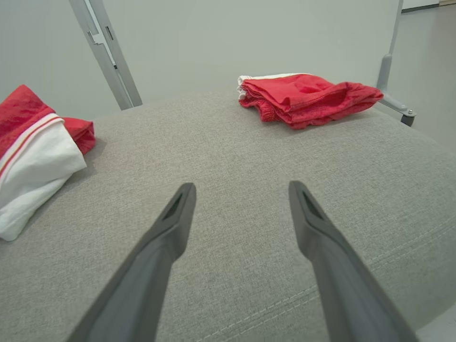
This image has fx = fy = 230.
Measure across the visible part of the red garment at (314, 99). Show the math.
Actual span ≈ 20.1 cm
Edge pixels: (243, 106), (382, 93)
Span in pixels = √((382 − 243)² + (106 − 93)²) = 140 px
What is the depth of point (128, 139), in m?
0.361
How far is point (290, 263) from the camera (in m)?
0.201
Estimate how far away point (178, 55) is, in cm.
73.9
